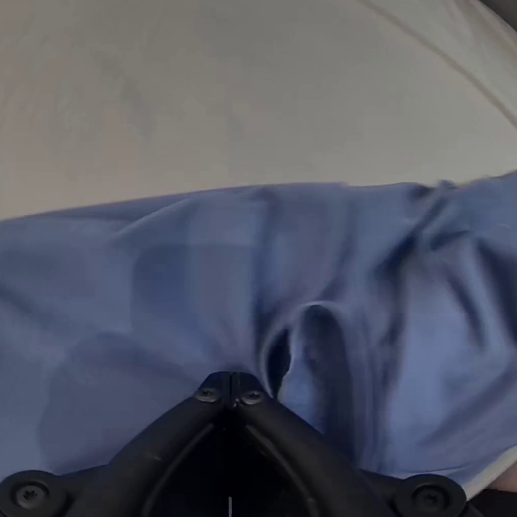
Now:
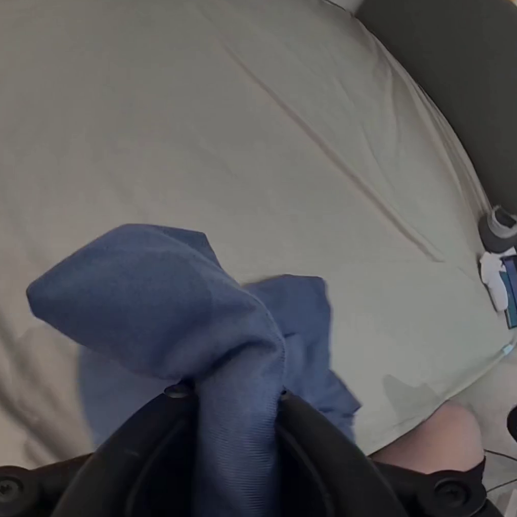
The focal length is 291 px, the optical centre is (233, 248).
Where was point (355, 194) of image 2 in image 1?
[450, 72]
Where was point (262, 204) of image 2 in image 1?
[328, 63]
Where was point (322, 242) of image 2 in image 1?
[427, 116]
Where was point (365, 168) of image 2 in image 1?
[451, 50]
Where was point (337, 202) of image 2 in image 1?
[432, 76]
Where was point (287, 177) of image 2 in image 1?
[357, 41]
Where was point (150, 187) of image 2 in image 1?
[154, 53]
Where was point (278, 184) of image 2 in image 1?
[347, 46]
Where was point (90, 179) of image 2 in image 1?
[72, 61]
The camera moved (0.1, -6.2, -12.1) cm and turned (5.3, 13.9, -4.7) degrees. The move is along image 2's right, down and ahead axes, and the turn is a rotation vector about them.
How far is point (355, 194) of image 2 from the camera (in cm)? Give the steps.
Same point in image 1: (450, 72)
Lens distortion: too large to triangulate
Depth: about 38.8 cm
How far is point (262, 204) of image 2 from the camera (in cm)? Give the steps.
Same point in image 1: (328, 63)
Lens distortion: too large to triangulate
Depth: about 32.1 cm
